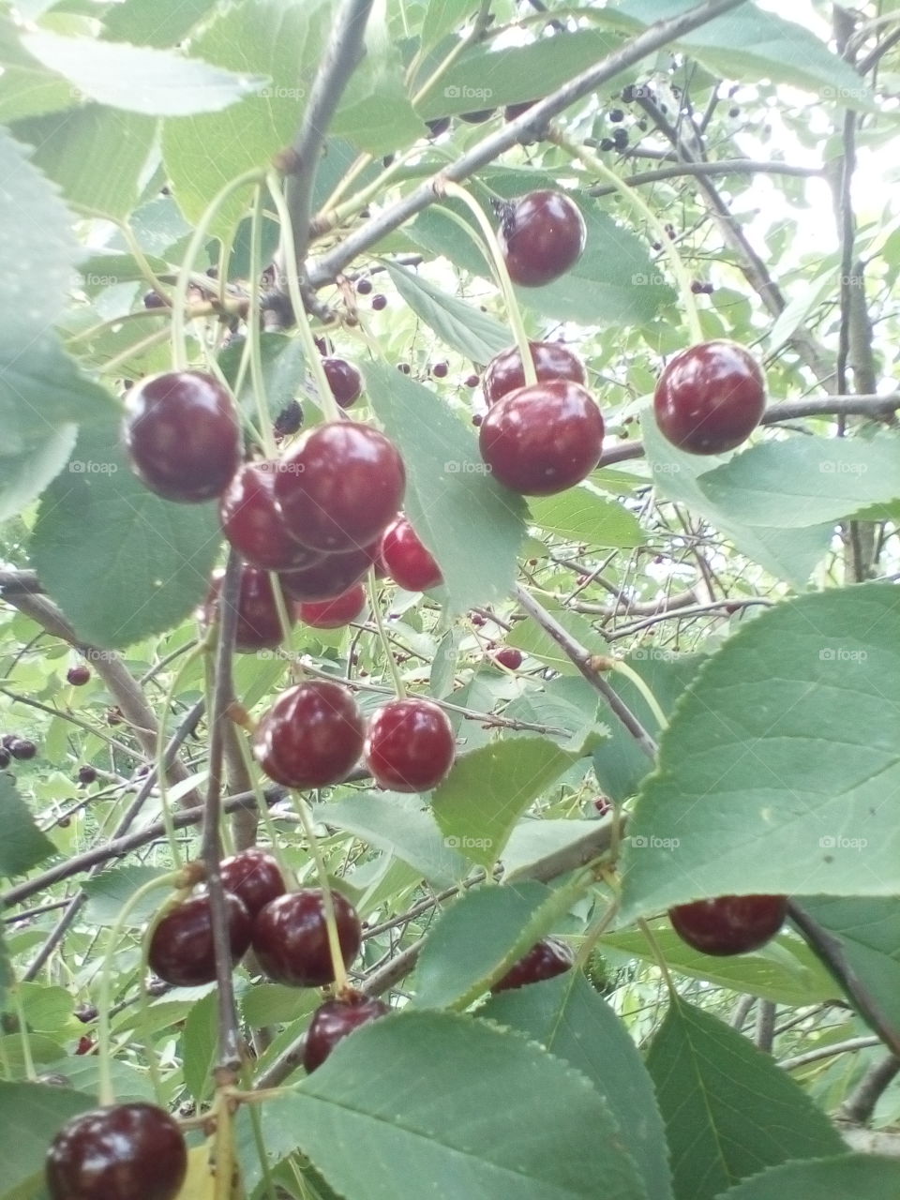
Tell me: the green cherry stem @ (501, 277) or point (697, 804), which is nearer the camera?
point (697, 804)
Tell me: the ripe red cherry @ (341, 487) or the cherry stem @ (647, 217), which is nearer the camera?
the ripe red cherry
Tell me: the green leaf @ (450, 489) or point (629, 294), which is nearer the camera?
the green leaf @ (450, 489)
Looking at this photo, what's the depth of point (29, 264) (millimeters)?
164 millimeters
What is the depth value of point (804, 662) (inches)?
6.8 inches
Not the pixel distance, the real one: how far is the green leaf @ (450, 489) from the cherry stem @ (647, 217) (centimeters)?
5.9 centimeters
